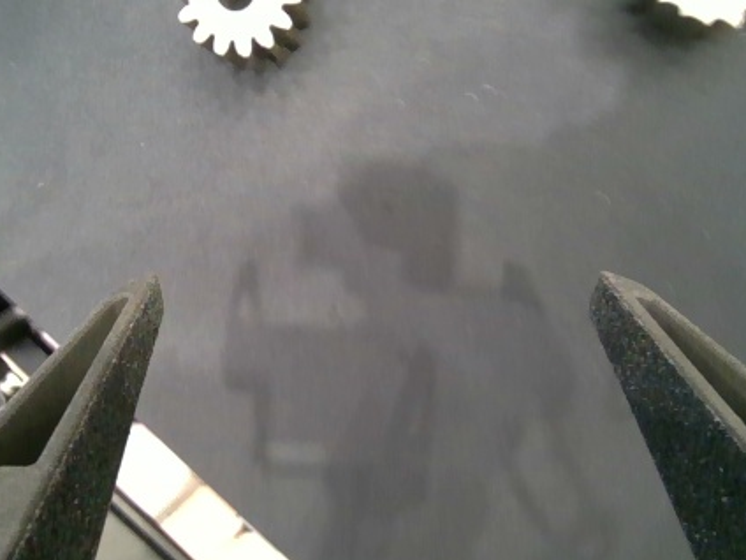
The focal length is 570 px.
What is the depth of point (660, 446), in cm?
10.0
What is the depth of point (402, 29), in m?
0.200
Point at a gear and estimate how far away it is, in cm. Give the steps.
Pixel: (243, 27)
Edge pixels: (194, 31), (294, 31)
Apparent size = 294 - 194 = 100 px
True size: about 3.3 cm
Distance from the camera = focal length * true size / apparent size = 570 * 3.3 / 100 = 18.8 cm
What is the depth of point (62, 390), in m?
0.092
